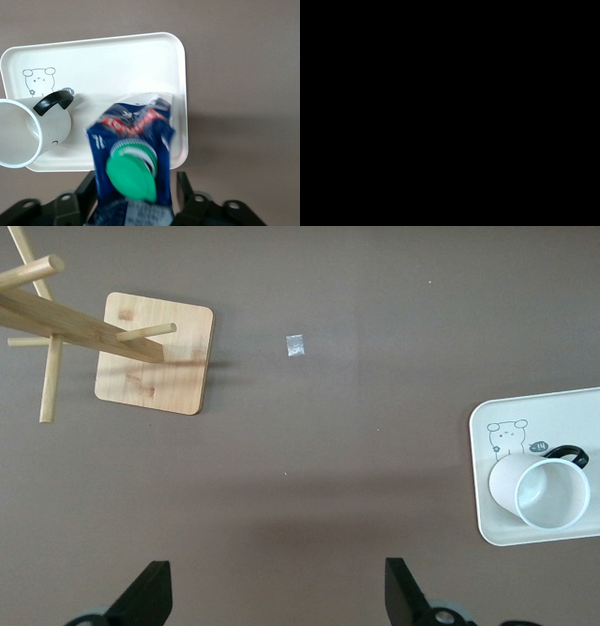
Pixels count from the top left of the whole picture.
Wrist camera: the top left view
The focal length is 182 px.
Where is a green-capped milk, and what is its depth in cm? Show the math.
Pixel: (131, 136)
Endpoints: (93, 161), (169, 162)
Size in pixels = sqrt((169 - 93)**2 + (162 - 161)**2) = 76 px
True size ~ 4.6 cm
Depth = focal length * true size / size in pixels = 182 * 4.6 / 76 = 11.0 cm
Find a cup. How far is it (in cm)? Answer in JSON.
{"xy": [27, 134], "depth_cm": 30.8}
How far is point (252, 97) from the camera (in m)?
0.288
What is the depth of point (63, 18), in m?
0.293
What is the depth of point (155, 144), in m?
0.107
